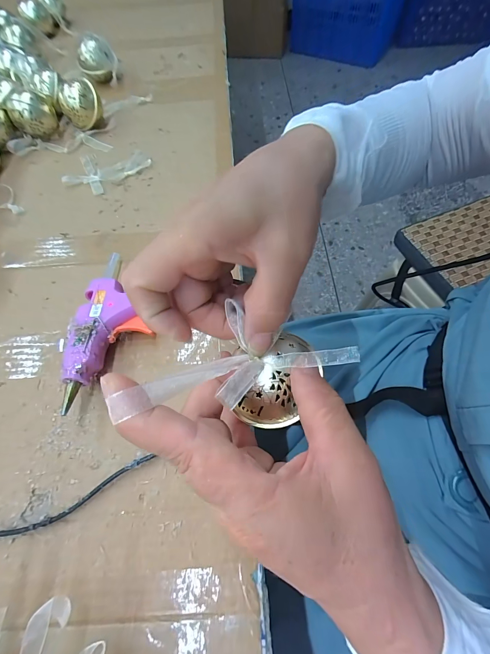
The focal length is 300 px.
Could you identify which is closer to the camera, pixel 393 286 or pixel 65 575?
pixel 65 575

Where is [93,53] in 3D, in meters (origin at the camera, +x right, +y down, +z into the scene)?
(-0.240, -0.436, 0.477)

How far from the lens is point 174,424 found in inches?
4.25

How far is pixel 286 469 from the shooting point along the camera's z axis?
118mm

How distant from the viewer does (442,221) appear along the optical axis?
0.698 meters

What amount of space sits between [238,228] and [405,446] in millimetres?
268

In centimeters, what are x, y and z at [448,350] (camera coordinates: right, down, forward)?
(18.7, 2.2, 27.5)

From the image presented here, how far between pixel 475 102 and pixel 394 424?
265 mm

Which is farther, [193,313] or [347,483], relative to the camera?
[193,313]

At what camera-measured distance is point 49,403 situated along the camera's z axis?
0.245m

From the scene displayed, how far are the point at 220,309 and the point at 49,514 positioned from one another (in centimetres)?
19.1

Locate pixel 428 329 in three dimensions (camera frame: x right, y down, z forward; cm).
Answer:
(21.9, 0.4, 35.5)

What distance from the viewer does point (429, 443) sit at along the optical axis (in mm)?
271

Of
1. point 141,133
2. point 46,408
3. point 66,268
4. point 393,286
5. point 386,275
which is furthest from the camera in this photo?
point 386,275

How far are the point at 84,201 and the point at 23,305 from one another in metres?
0.152

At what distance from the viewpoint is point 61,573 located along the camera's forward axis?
19.2 cm

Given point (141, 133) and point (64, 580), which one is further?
point (141, 133)

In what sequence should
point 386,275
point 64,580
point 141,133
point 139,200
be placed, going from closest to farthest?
point 64,580 → point 139,200 → point 141,133 → point 386,275

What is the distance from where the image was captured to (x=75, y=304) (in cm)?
29.0

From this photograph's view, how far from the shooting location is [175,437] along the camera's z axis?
0.344 ft

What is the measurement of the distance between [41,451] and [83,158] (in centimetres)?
37.9

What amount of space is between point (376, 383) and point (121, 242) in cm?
33.1

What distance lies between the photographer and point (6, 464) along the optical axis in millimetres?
223
